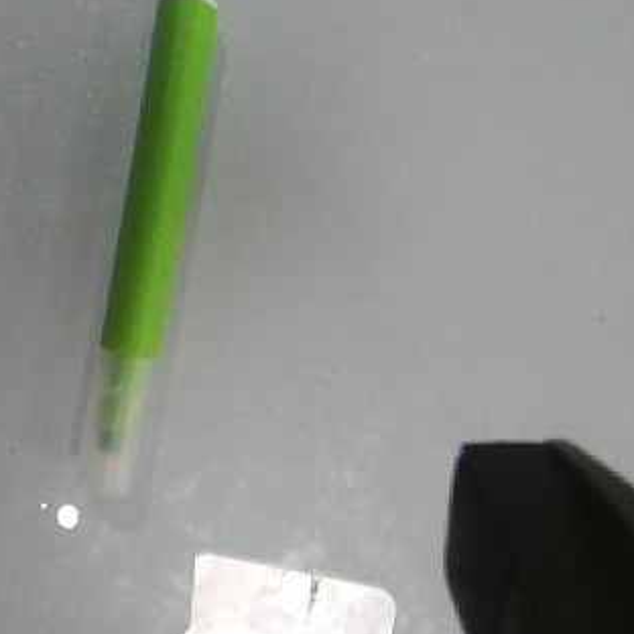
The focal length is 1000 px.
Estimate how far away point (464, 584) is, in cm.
10.7
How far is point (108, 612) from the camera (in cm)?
25.8
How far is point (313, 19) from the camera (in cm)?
26.8
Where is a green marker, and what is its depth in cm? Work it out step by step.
Position in the image: (155, 210)
Endpoints: (121, 232), (179, 242)
Apparent span = √((179 - 121)² + (242 - 232)²) = 59 px
True span ≈ 1.5 cm
Depth = focal length × true span / apparent span = 1000 × 1.5 / 59 = 25.4 cm
